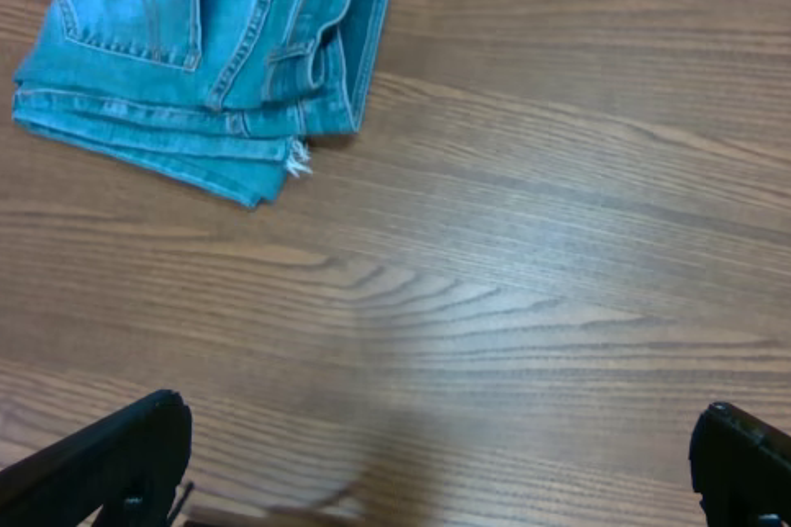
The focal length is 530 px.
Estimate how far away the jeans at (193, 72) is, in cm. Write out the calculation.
True span ≈ 26.7 cm
Opposite edges: (17, 72), (370, 72)
Span in the image = 370 - 17 = 353 px
Distance from the camera = focal length × true span / span in the image = 530 × 26.7 / 353 = 40.1 cm
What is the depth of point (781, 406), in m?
0.414
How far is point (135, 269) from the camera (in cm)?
41.0
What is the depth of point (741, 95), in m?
0.466
